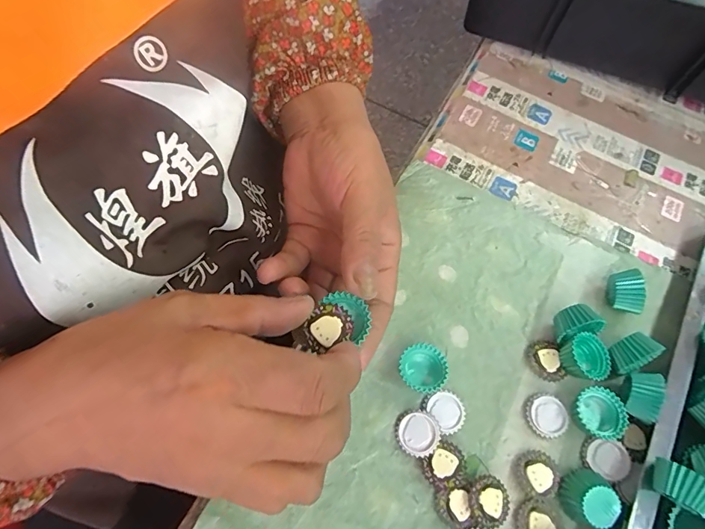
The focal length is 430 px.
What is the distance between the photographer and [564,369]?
30.2cm

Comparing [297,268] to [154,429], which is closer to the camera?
[154,429]

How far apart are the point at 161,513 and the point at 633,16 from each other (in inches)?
21.63

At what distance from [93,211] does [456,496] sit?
26.2cm

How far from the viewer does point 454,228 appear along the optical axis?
346 mm

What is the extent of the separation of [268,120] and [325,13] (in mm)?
84

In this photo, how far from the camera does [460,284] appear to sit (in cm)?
32.8

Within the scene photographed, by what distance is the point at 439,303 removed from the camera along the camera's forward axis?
12.64 inches

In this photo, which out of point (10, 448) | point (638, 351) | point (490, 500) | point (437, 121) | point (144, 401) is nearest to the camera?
point (144, 401)

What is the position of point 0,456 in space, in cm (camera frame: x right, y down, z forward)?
(-15.0, 8.2, 18.0)

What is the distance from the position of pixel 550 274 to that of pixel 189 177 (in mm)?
271

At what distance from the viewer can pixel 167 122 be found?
0.225 meters

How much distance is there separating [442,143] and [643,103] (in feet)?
0.691

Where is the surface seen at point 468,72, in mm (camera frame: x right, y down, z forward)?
(115, -190, 424)

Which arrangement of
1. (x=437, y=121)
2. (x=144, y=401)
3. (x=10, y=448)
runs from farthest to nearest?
(x=437, y=121) → (x=10, y=448) → (x=144, y=401)

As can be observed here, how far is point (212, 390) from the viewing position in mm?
159

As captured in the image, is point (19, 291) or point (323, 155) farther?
point (323, 155)

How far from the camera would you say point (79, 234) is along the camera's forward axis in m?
0.197

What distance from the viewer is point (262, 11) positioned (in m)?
0.299

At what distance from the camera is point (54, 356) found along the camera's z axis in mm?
169

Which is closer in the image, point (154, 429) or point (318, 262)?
point (154, 429)

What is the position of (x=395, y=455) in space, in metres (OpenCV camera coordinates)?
(0.027, 0.123, 0.277)

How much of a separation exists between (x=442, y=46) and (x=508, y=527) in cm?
159.7
